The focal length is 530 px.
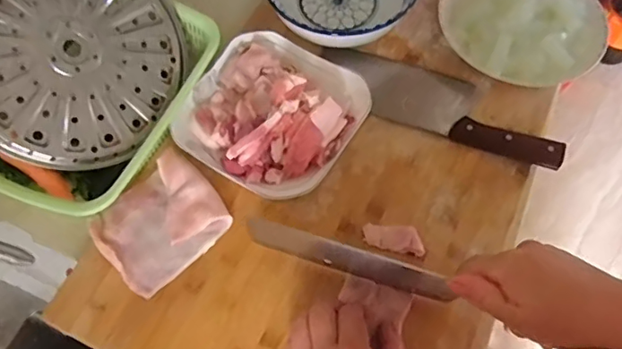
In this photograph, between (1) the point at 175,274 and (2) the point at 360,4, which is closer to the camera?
(1) the point at 175,274

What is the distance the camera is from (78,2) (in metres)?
0.570

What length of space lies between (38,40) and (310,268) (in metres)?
0.359

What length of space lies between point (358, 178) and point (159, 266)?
0.228m

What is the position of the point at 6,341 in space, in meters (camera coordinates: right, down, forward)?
(-0.305, 0.168, 0.535)

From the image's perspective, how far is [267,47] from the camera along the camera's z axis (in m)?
0.612

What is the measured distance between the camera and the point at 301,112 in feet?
1.805

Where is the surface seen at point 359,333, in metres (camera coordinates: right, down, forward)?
(0.041, 0.133, 0.445)

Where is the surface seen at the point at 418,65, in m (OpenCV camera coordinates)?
(0.131, -0.133, 0.651)

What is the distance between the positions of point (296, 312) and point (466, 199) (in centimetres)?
22.0

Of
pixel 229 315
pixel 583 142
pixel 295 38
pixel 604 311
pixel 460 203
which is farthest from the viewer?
pixel 583 142

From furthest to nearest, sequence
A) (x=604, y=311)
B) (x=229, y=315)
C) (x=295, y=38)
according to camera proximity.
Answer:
(x=295, y=38), (x=229, y=315), (x=604, y=311)

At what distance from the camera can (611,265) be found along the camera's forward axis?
1466 millimetres

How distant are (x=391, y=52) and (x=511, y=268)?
1.146 ft

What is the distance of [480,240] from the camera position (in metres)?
0.555

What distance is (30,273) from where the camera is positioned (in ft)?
1.792

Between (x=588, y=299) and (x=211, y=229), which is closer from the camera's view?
(x=588, y=299)

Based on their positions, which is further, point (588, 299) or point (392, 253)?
point (392, 253)

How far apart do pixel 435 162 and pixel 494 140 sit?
6.8 centimetres

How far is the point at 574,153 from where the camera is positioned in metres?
1.577

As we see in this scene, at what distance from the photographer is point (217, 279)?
1.763ft

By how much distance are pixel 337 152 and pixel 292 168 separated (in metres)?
0.053

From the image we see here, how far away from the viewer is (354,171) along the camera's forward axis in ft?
1.947
